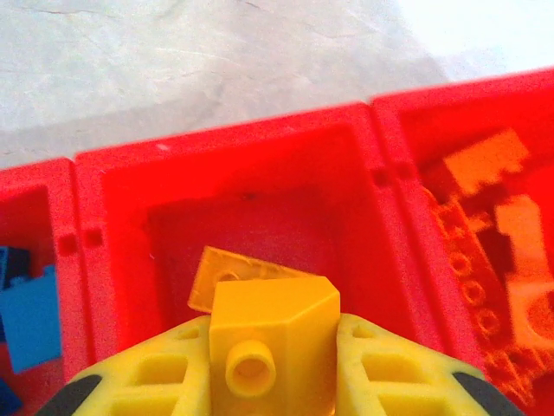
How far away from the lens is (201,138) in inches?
5.29

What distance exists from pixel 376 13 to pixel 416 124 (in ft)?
0.456

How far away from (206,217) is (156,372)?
0.131 meters

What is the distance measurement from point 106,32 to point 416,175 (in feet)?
0.743

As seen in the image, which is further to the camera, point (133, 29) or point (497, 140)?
point (133, 29)

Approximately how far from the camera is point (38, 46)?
0.749ft

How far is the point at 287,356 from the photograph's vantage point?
70 millimetres

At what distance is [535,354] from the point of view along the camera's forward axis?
0.172 meters

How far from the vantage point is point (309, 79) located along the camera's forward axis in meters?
0.231

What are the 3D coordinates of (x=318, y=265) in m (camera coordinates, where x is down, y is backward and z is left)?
(0.033, -0.200, -0.027)

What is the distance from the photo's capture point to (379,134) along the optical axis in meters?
0.138

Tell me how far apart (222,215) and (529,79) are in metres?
0.164

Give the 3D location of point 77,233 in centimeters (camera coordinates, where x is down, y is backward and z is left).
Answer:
(0.9, -12.3, 7.1)

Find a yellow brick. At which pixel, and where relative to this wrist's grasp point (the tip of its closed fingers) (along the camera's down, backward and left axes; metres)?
(273, 312), offset (-0.013, 0.020, 0.001)

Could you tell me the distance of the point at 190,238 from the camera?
0.196m

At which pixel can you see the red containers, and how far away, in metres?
(224, 148), 0.134 metres

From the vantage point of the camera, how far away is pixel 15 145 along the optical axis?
21.2cm

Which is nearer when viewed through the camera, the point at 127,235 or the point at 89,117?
the point at 127,235

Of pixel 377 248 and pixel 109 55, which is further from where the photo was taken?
pixel 109 55
